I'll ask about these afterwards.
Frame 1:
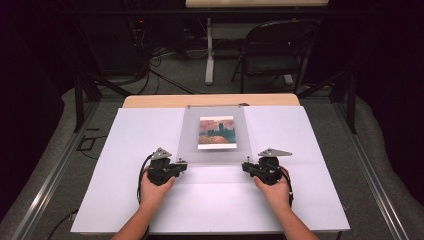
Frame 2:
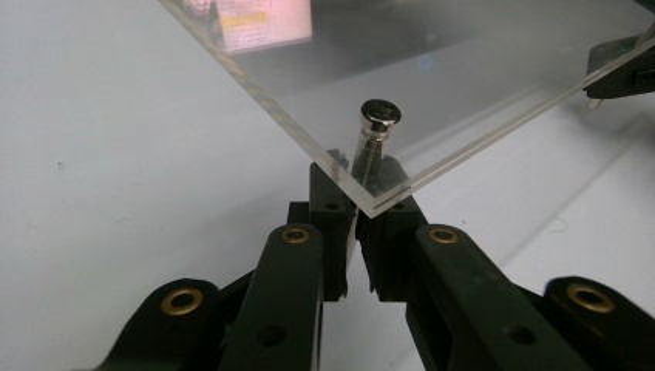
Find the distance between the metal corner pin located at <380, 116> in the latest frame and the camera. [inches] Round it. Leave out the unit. 3
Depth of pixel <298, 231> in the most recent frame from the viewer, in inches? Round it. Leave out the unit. 3
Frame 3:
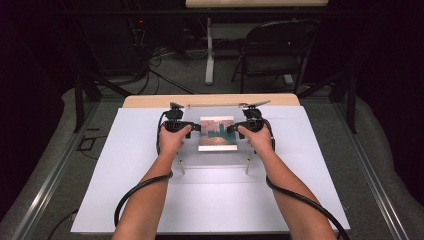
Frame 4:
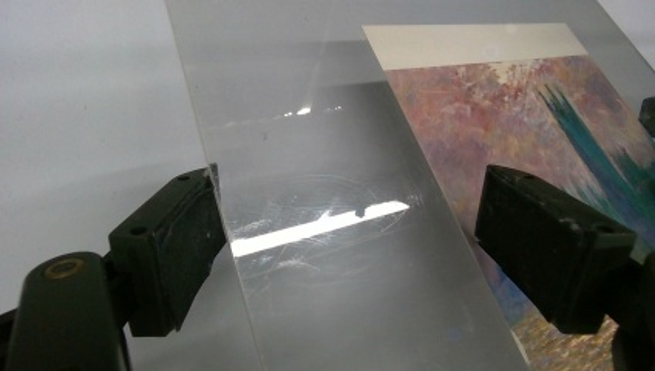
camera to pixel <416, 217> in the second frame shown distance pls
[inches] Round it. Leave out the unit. 3
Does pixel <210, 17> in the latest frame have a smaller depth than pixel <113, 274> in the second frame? no
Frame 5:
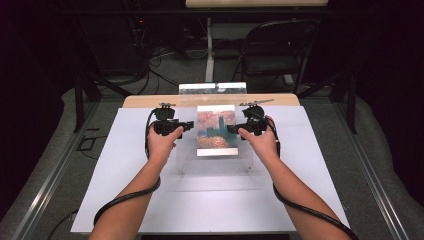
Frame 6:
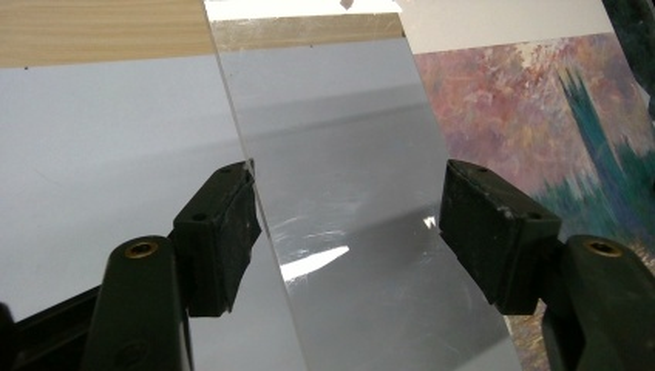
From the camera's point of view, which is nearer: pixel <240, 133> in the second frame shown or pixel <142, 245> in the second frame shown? pixel <142, 245> in the second frame shown
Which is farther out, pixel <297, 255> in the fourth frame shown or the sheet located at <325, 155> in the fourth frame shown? sheet located at <325, 155> in the fourth frame shown
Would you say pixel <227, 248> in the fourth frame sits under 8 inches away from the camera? yes
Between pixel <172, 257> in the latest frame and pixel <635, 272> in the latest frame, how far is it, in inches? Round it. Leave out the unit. 4
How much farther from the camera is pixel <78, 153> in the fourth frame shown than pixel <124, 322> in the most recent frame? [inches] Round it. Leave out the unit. 2
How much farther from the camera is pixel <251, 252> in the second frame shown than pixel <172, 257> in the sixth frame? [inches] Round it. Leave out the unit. 2
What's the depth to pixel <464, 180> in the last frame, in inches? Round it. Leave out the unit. 4
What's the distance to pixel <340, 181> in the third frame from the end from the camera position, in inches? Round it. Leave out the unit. 5
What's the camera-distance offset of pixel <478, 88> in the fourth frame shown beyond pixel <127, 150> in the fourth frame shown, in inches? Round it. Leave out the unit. 1
